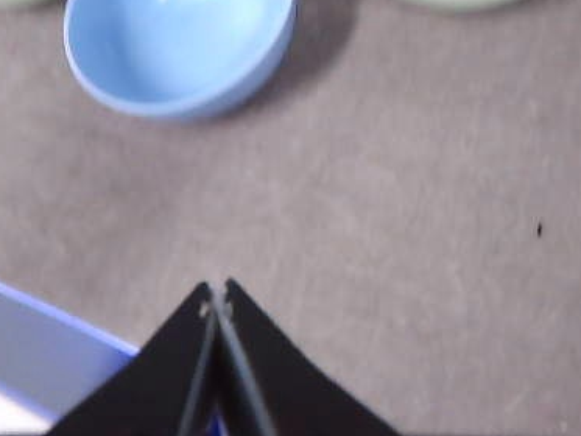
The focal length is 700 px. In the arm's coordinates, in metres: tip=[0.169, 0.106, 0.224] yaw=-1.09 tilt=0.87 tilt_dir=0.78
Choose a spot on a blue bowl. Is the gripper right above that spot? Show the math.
Blue bowl: at (179, 19)
Going straight down, the gripper lands at: (365, 419)
Error right in the picture: about -0.095 m
Error up in the picture: about 0.236 m
Picture right, in the arm's axes = (cos(yaw), sin(yaw)) = (cos(-1.09), sin(-1.09)) = (0.462, -0.887)
Picture up, in the arm's axes = (-sin(yaw), cos(yaw)) = (0.887, 0.462)
Move = error right * picture right + error up * picture up = -0.095 * (0.462, -0.887) + 0.236 * (0.887, 0.462) = (0.165, 0.193) m
Target = tip + move = (0.169, 0.106) + (0.165, 0.193) = (0.334, 0.299) m
Length of the move = sqrt(0.165^2 + 0.193^2) = 0.254 m
Lined up (within 0.02 m)? 0.254 >= 0.02, so no
